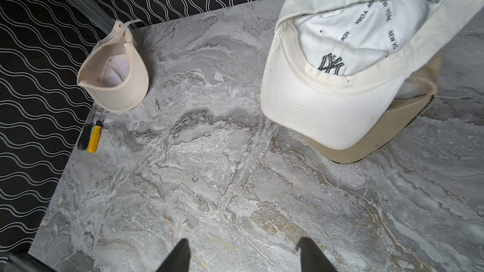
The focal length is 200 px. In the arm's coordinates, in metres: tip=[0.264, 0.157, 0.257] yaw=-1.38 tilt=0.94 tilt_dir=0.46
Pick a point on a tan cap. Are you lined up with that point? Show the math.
Tan cap: at (385, 129)
Where the gripper would land if it went straight down: (301, 239)
Offset right in the image ≈ 0.124 m
Offset up in the image ≈ 0.121 m
Image right, in the arm's axes = (cos(yaw), sin(yaw)) = (cos(-1.38), sin(-1.38)) = (0.190, -0.982)
Image up, in the arm's axes = (-sin(yaw), cos(yaw)) = (0.982, 0.190)
Move = offset right × image right + offset up × image up = 0.124 × (0.190, -0.982) + 0.121 × (0.982, 0.190) = (0.142, -0.099) m
New position = tip + move = (0.264, 0.157) + (0.142, -0.099) = (0.406, 0.058) m
Distance to move = √(0.142² + (-0.099)²) = 0.173 m
Lined up (within 0.02 m)? 0.173 ≥ 0.02, so no
